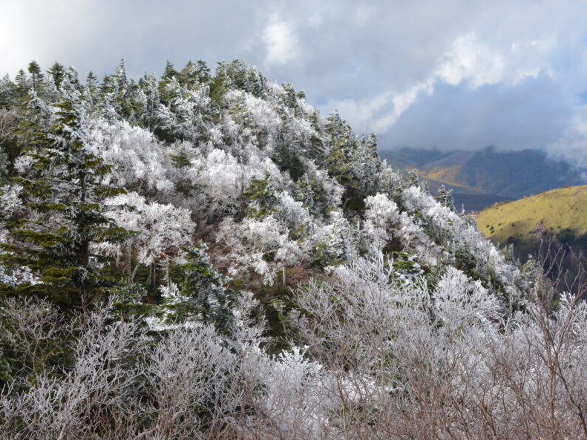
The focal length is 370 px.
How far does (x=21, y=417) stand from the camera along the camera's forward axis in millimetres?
11125

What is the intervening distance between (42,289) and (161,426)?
6.84m

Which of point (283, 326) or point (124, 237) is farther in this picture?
point (283, 326)

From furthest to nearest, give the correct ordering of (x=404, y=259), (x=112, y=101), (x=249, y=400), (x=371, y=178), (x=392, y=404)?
(x=371, y=178), (x=112, y=101), (x=404, y=259), (x=249, y=400), (x=392, y=404)

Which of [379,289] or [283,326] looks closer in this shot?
[379,289]

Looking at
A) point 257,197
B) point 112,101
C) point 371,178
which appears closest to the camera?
point 257,197

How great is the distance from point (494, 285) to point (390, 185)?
24838 mm

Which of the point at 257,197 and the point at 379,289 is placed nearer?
the point at 379,289

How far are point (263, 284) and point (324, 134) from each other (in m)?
48.3

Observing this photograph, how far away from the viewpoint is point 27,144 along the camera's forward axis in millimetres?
43661

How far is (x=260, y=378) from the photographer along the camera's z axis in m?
17.9

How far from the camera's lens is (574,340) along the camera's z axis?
10.8 meters

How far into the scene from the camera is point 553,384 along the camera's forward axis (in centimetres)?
552

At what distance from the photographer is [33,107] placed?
44452 millimetres

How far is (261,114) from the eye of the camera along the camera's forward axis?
2761 inches

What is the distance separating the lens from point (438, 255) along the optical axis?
5611 cm

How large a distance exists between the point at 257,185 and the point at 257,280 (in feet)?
38.5

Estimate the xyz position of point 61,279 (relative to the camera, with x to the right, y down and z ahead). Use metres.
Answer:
(-7.58, 1.94, 12.38)

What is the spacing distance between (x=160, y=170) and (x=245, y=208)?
37.1 feet

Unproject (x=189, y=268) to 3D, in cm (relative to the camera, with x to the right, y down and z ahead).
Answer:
(-505, 238, 1833)

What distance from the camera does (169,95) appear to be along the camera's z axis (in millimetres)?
64325

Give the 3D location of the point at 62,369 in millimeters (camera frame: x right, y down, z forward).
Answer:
(-7083, 4579, 11616)

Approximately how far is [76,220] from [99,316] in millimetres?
3491
